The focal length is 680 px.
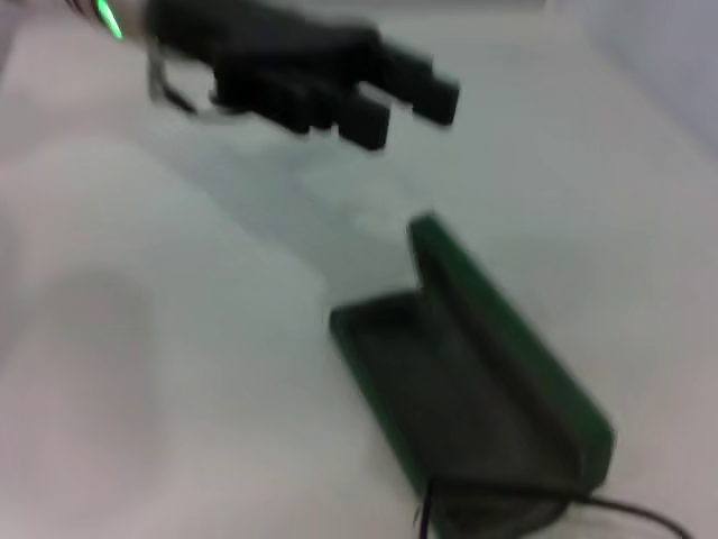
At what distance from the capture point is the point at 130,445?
332mm

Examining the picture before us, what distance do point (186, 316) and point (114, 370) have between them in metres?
0.049

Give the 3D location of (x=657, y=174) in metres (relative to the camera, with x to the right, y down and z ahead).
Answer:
(0.228, -0.076, 0.537)

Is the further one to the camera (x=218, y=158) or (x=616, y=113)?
(x=616, y=113)

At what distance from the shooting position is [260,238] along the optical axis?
440 mm

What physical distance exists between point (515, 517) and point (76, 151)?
38.5 cm

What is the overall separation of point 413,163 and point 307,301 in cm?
16.3

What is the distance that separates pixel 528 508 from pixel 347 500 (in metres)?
0.085

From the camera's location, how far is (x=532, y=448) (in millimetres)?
339

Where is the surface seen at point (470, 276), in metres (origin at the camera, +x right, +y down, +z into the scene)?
(0.053, 0.003, 0.348)

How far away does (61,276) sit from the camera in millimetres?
403

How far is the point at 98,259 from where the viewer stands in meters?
0.414

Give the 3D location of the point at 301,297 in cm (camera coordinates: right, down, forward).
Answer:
(-3.9, 1.5, 40.8)

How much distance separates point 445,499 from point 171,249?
8.89 inches

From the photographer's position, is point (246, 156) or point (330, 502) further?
point (246, 156)

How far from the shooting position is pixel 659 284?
0.450 m

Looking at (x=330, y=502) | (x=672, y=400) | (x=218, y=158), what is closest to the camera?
(x=330, y=502)

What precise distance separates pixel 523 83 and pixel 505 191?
0.537ft

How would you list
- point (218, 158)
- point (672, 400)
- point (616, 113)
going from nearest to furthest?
1. point (672, 400)
2. point (218, 158)
3. point (616, 113)

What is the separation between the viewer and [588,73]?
0.637m

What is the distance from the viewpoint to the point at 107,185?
1.524ft

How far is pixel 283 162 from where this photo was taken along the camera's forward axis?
0.500 m

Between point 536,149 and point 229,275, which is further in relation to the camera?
point 536,149
